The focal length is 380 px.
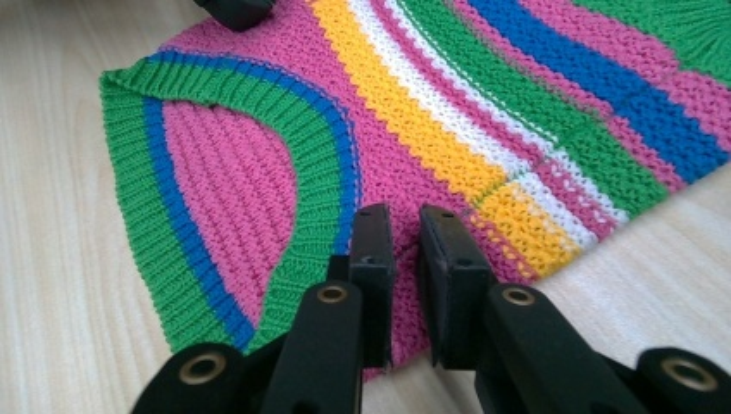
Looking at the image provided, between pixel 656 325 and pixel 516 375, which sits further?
pixel 656 325

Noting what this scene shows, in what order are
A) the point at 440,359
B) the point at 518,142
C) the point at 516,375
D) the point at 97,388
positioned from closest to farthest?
the point at 516,375, the point at 440,359, the point at 518,142, the point at 97,388

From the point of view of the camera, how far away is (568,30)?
0.368ft

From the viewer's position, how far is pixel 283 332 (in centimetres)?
9.1

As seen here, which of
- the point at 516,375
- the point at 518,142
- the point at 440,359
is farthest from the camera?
the point at 518,142

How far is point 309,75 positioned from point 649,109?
10.3 centimetres

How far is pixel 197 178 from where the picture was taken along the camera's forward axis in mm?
125

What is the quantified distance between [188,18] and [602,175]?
187 mm

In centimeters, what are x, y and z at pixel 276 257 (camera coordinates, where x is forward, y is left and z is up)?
(10.0, 2.3, -1.4)

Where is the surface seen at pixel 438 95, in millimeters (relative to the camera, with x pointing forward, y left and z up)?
(114, -22, 34)

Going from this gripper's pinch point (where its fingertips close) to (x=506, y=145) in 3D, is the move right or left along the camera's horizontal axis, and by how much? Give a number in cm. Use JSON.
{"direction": "right", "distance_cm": 2.8}

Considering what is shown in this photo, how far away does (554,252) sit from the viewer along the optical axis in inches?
3.42

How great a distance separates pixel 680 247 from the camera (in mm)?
105

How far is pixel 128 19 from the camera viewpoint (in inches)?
7.36

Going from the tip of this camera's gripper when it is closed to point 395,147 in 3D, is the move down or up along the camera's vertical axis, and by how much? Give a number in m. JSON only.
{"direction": "up", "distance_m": 0.024}

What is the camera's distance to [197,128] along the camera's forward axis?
140 mm

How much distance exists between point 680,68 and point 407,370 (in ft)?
0.35

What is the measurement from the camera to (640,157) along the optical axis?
92mm

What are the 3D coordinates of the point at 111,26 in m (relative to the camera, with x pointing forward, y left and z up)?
(0.188, 0.128, 0.091)

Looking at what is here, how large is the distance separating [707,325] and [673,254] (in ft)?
0.06

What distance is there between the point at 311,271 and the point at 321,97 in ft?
0.20

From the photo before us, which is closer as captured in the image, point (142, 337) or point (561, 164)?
point (561, 164)

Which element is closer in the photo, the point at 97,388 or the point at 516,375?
the point at 516,375

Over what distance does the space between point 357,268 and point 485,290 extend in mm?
24

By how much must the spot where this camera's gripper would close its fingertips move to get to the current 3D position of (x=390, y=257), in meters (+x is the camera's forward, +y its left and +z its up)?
(-0.040, 0.004, -0.003)

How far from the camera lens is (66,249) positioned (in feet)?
0.47

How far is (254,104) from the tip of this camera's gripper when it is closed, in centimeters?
6.8
